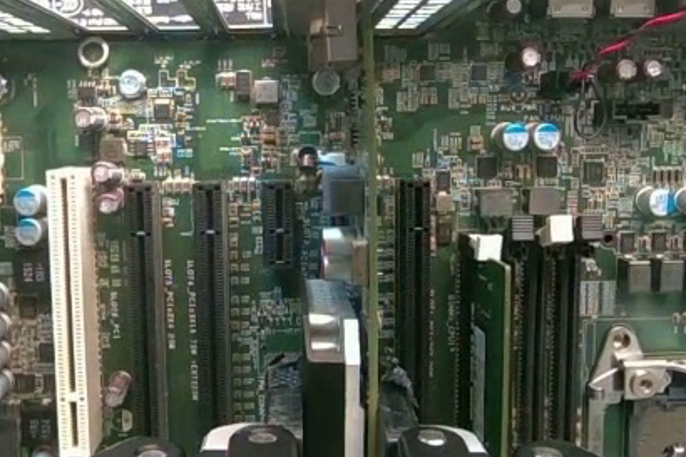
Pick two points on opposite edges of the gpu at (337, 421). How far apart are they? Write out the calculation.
Actual span ≈ 1.2 cm
Endpoints: (303, 421), (363, 421)
Span in the image = 363 − 303 = 60 px
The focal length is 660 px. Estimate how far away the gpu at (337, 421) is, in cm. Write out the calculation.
Distance from the camera = focal length × actual span / span in the image = 660 × 1.2 / 60 = 13.2 cm
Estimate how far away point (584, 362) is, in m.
0.21
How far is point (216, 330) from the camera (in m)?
0.20
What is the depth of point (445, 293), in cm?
20.6
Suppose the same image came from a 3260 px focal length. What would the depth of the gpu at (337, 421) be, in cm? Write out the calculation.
Distance from the camera = focal length × actual span / span in the image = 3260 × 1.2 / 60 = 65.2 cm
